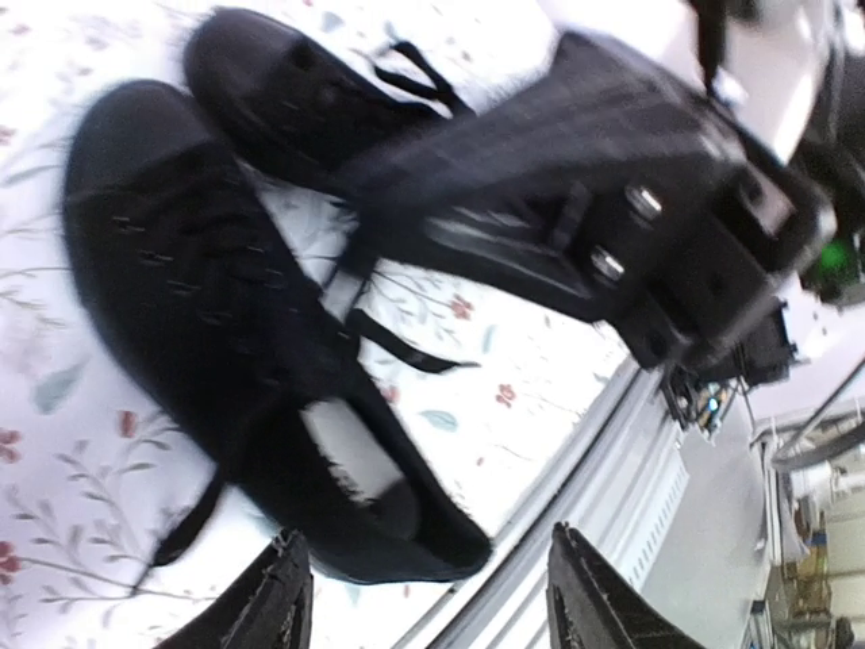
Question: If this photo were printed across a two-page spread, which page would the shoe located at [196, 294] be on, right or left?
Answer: left

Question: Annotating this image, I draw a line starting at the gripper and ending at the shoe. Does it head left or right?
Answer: left

